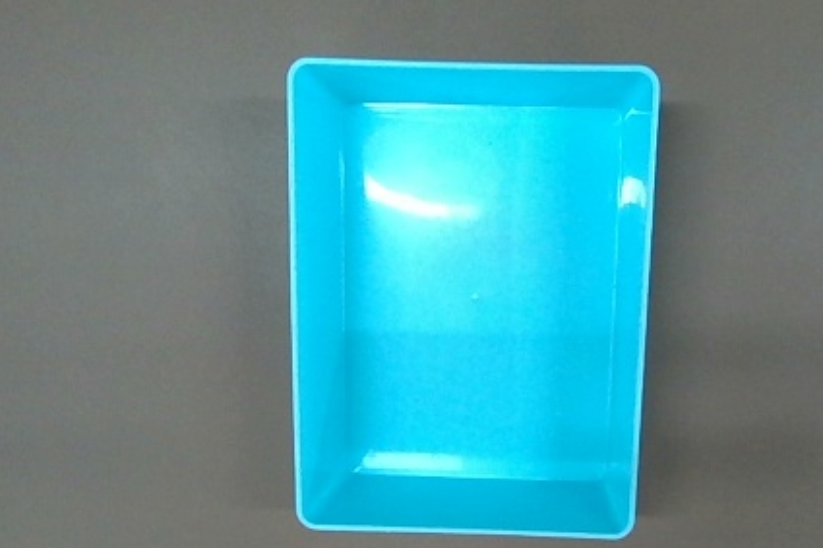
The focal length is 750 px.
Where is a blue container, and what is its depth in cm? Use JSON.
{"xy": [473, 198], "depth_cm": 59.5}
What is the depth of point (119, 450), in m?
0.63
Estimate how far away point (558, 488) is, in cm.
61.7
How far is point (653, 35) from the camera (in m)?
0.57
